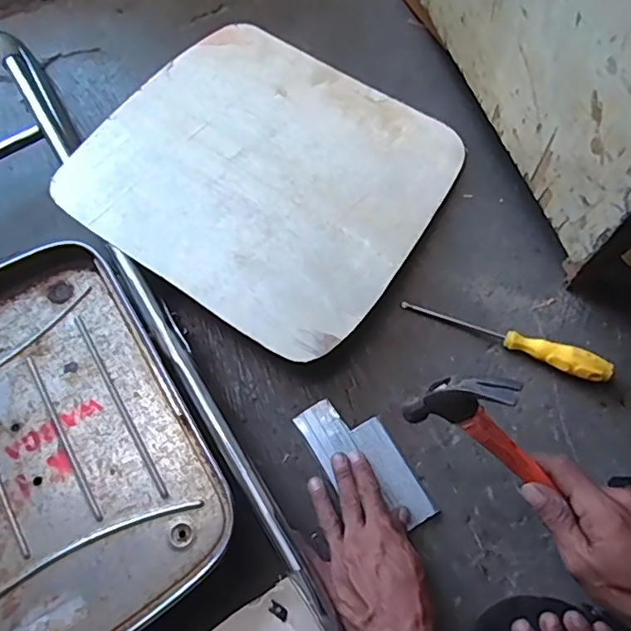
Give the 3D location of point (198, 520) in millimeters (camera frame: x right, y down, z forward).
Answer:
(-106, 186, 495)

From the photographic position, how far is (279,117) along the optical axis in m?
0.661

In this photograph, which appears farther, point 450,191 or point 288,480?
point 450,191

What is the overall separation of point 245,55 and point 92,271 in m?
0.338

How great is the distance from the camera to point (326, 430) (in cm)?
55.6

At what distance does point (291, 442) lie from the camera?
0.561m

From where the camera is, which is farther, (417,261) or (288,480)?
(417,261)

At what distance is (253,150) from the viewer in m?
0.640

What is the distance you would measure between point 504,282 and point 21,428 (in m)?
0.527

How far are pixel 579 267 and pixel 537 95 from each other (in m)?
0.172

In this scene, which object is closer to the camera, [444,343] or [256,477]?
[256,477]

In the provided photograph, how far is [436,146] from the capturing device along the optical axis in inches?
25.82

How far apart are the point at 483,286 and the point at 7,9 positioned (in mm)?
958

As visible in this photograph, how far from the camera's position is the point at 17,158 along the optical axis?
69.4 cm

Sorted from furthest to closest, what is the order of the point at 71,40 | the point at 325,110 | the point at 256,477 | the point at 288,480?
the point at 71,40 > the point at 325,110 > the point at 288,480 > the point at 256,477

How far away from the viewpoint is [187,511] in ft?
1.638

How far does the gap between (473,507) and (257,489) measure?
0.217 metres

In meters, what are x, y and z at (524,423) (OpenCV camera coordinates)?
(0.215, 0.111, 0.561)

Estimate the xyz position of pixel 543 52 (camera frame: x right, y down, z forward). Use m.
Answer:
(0.201, -0.232, 0.482)

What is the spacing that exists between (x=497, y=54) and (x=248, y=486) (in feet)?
1.599

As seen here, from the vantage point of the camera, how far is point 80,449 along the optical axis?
52.2cm

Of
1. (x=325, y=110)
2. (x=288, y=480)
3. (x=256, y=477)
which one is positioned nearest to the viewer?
(x=256, y=477)

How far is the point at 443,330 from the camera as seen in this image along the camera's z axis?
593mm
